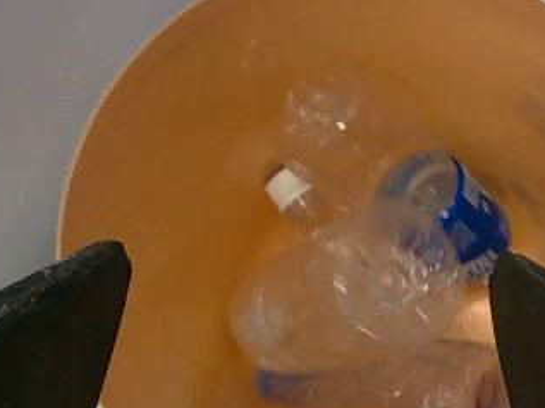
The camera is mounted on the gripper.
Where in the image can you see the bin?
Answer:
<171, 117>
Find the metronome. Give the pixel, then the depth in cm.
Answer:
This image doesn't seem to have a metronome in it.
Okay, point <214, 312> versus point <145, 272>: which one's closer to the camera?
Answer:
point <145, 272>
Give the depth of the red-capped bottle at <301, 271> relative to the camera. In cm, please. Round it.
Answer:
I don't see the red-capped bottle anywhere in the frame.
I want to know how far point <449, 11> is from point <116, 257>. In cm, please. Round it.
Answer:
20 centimetres
